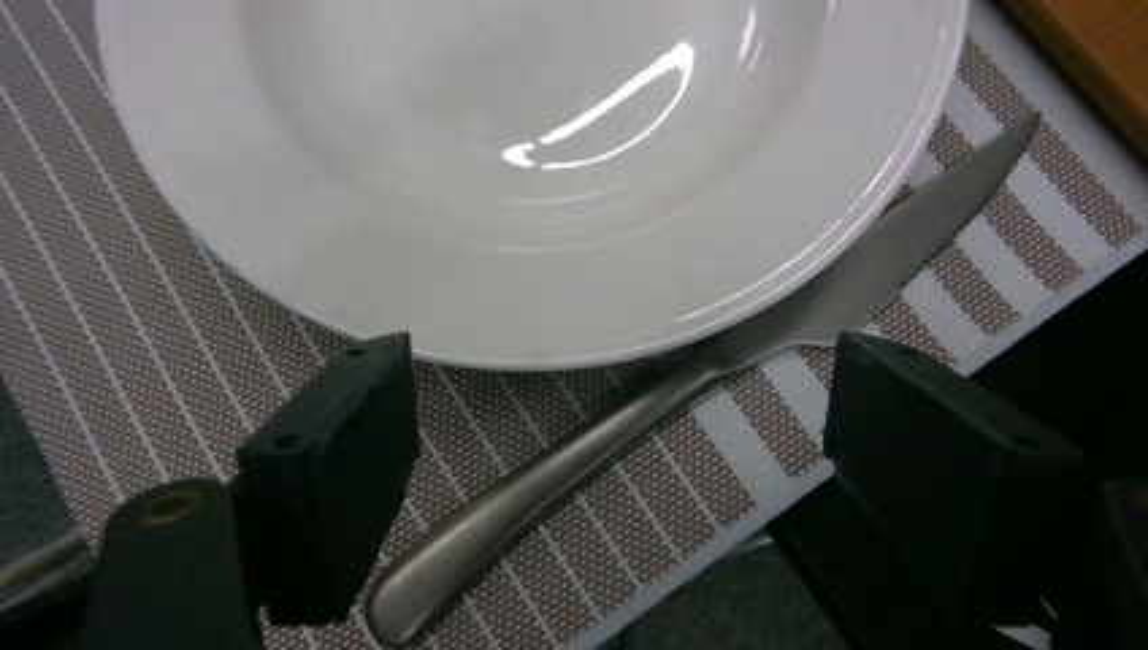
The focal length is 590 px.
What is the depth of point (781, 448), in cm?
15.6
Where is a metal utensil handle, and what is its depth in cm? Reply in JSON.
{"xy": [421, 586], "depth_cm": 14.4}
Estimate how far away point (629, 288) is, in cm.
13.1
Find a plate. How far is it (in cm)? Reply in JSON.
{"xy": [540, 182], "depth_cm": 16.3}
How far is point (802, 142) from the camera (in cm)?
14.5
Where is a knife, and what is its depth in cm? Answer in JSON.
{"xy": [835, 304], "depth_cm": 16.1}
